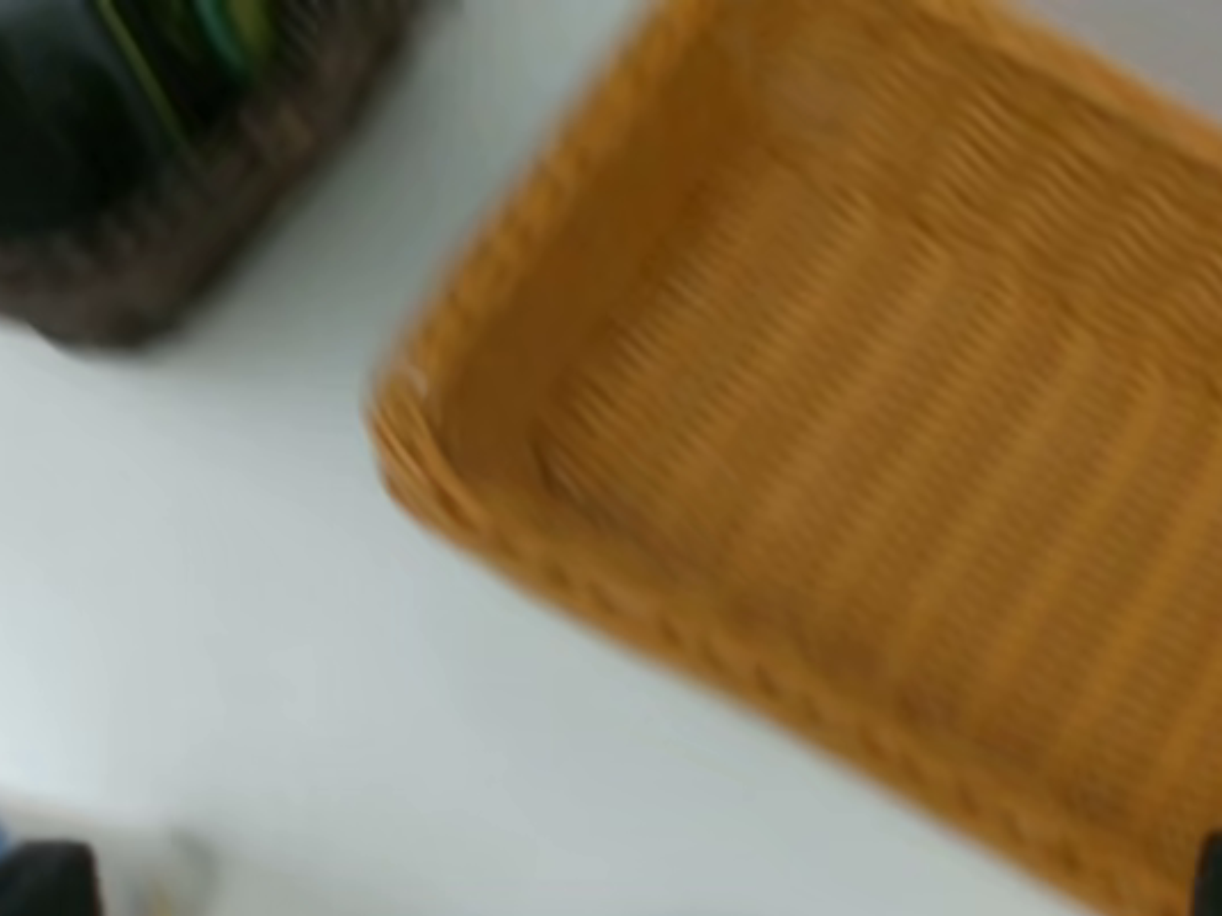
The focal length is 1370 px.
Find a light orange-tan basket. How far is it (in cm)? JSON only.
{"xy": [887, 366], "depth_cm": 39.5}
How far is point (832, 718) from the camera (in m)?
0.309
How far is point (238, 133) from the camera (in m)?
0.372
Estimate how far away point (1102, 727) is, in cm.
37.2
